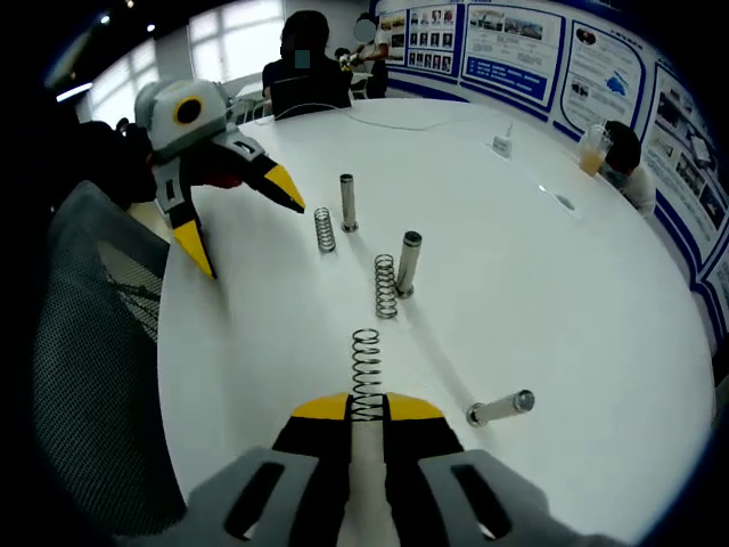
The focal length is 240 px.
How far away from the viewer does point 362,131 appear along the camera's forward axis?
41.7cm

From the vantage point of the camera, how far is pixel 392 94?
3175 millimetres

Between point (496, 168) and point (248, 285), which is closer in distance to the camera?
point (248, 285)

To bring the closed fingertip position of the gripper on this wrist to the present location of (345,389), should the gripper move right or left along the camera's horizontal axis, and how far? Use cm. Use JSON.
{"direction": "left", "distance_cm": 1.9}

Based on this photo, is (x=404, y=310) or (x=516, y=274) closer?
(x=404, y=310)

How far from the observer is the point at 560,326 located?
166 millimetres

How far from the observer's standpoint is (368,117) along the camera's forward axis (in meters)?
0.487

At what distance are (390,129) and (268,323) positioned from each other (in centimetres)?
45.1

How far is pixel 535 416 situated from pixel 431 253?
168 millimetres

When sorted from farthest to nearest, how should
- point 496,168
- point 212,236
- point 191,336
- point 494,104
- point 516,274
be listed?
1. point 494,104
2. point 496,168
3. point 212,236
4. point 516,274
5. point 191,336

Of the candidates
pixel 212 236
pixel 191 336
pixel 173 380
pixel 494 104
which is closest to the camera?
pixel 173 380

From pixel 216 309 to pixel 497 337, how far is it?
23.2 centimetres

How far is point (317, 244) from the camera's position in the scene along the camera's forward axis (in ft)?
0.723

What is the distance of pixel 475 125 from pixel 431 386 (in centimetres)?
66.7

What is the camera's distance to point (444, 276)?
0.199 metres

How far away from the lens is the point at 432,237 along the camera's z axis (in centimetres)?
22.7

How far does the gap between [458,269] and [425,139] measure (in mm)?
328

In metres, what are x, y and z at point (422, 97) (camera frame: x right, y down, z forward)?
(0.767, -2.651, 2.656)

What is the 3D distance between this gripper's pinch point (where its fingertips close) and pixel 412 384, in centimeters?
3.2

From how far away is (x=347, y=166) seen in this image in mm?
316

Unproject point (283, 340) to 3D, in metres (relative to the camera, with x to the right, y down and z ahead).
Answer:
(-0.062, 0.043, 0.162)

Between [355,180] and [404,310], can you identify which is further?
[355,180]

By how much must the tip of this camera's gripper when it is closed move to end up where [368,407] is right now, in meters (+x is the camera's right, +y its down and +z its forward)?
(-0.004, 0.018, 0.010)

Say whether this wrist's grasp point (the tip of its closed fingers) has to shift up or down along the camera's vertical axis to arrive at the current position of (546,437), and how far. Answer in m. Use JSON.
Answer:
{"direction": "down", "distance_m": 0.054}

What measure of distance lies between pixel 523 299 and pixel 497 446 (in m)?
0.129

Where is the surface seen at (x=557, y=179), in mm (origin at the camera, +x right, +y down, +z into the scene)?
(402, -216, 358)

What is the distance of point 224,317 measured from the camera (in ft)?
0.563
